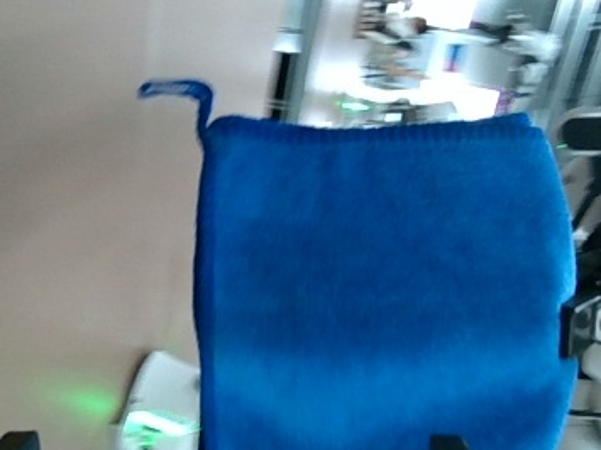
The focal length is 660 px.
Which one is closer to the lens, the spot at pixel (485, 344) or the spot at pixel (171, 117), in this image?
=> The spot at pixel (485, 344).
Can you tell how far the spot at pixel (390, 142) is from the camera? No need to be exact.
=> 241 millimetres.
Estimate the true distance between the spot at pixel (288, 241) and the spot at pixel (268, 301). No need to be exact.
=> 22 millimetres.
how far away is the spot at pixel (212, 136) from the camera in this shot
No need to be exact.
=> 234 millimetres.
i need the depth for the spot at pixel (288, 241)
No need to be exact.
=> 230 millimetres.
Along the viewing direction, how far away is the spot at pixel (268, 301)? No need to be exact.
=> 226 millimetres.
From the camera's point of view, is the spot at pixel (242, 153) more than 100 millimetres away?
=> Yes.
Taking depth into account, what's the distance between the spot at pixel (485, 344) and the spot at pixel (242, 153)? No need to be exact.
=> 106 millimetres.
